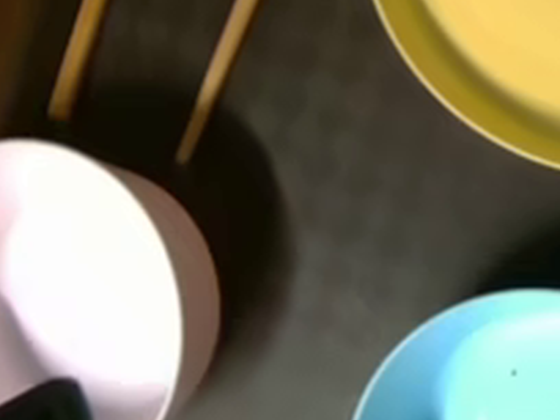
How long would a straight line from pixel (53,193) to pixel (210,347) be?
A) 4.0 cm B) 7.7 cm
B
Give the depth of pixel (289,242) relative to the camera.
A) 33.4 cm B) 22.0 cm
A
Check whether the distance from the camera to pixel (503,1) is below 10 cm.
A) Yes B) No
B
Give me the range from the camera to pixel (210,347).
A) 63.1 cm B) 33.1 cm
B
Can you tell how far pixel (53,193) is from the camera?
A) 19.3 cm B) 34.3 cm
B
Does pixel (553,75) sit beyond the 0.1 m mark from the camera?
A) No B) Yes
B
